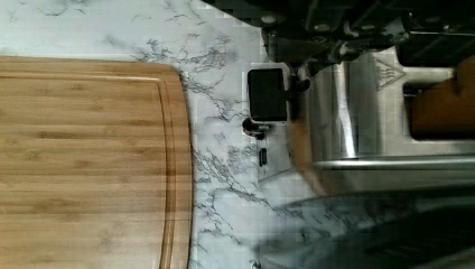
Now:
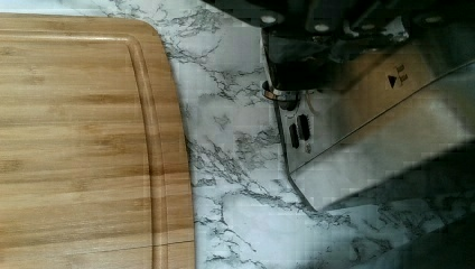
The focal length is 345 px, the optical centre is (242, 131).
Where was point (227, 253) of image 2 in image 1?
[213, 228]
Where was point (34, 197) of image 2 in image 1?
[96, 185]
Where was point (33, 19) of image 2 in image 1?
[95, 63]
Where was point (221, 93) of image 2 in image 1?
[220, 116]
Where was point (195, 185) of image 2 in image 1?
[196, 181]
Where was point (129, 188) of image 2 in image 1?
[153, 183]
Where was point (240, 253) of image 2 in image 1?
[221, 229]
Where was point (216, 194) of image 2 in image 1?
[210, 189]
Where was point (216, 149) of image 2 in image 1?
[213, 158]
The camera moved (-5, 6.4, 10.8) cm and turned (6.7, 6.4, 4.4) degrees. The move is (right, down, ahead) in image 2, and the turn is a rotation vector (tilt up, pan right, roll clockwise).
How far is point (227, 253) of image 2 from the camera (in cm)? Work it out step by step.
In image 1: (213, 228)
Lens distortion: small
With the camera's turn undone = (213, 228) rotated by (-6.7, -6.4, -4.4) degrees = (181, 279)
Shift in x = 181 - 227 = -46 px
Pixels from centre = 181 - 242 = -61 px
Depth = (focal length * move right - pixels from centre * move ahead) / shift = (345 * (-5) - (-61) * 10.8) / (-46) = (-1725 - (-658.8)) / (-46) = -1066.2 / (-46) = 23.2 cm
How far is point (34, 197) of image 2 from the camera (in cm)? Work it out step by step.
In image 1: (96, 185)
Lens distortion: small
With the camera's turn undone = (96, 185) rotated by (-6.7, -6.4, -4.4) degrees = (50, 245)
Shift in y = 245 - 197 = 48 px
Pixels from centre = 245 - 131 = 114 px
Depth = (focal length * move down - pixels from centre * move ahead) / shift = (345 * 6.4 - 114 * 10.8) / 48 = (2208 - 1231.2) / 48 = 976.8 / 48 = 20.3 cm
